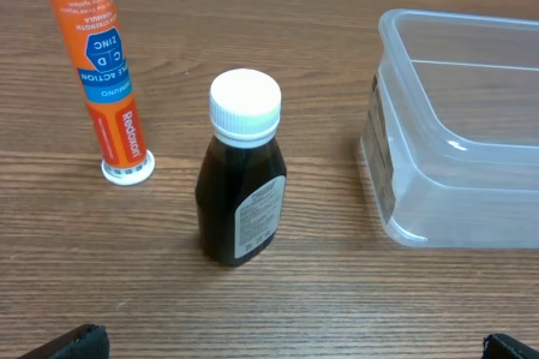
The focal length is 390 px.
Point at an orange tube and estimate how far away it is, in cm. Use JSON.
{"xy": [100, 76], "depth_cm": 19.9}
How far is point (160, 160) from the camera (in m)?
0.28
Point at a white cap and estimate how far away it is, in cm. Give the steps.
Location: (245, 107)
Edge pixels: (245, 69), (245, 148)
Size in pixels = 148 - 69 = 79 px
True size: about 3.4 cm
Distance = focal length * true size / size in pixels = 390 * 3.4 / 79 = 16.8 cm
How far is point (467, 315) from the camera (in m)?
0.23
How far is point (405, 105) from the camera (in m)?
0.21
